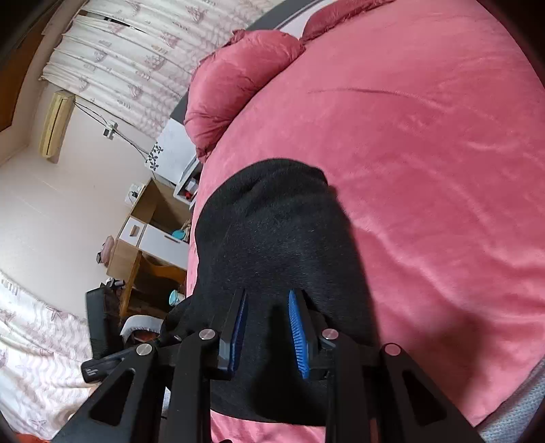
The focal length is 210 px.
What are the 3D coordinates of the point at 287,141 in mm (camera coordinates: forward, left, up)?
(360, -32, 180)

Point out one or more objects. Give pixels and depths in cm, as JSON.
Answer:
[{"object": "garment", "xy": [279, 239], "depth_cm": 16.0}, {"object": "pillow", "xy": [238, 78], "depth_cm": 84.7}]

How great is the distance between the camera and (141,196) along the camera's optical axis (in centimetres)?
183.4

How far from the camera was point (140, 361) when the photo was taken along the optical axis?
0.190 feet

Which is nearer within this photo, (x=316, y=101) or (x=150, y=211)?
(x=316, y=101)

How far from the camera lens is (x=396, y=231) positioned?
154 millimetres

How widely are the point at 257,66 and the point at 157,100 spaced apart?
3.976 ft

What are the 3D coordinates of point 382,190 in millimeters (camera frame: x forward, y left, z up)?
(180, -108, 47)

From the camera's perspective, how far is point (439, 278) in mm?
112

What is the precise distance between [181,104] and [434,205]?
199.6cm

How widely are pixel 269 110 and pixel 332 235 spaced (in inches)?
21.91

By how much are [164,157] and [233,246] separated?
203.5cm

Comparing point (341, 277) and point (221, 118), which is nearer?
point (341, 277)

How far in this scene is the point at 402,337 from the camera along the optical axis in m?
0.115

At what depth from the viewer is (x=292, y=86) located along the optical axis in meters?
0.518

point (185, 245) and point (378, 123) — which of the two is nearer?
point (378, 123)

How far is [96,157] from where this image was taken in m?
1.614

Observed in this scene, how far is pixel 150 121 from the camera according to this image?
5.070ft
